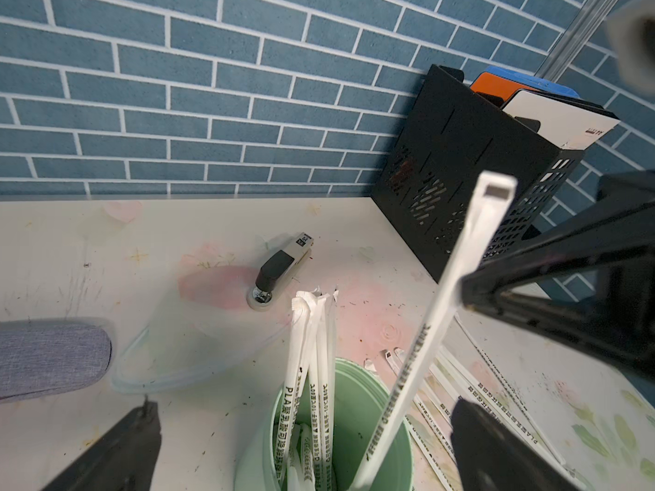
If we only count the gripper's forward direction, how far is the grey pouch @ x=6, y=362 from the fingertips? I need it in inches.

About 5.6 inches.

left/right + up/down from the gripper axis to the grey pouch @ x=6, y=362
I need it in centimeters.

It's 27.2 centimeters left and 13.9 centimeters down.

